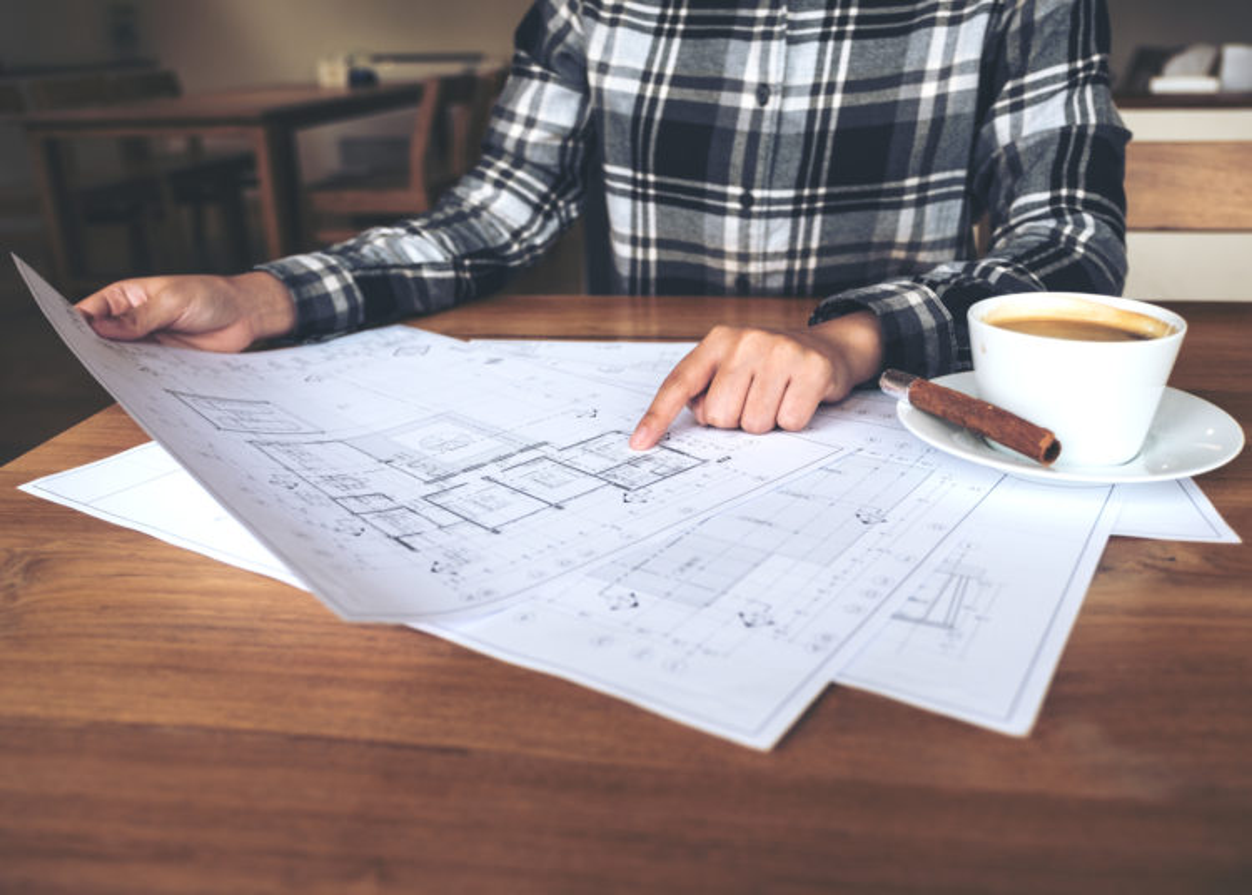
From this photo, how wide is the coffee cup at column 1077, row 368?
About 9 centimetres, judging by the image.
How big is the cinnamon stick at column 974, row 414 along its longest side?
Looks like 9 centimetres.
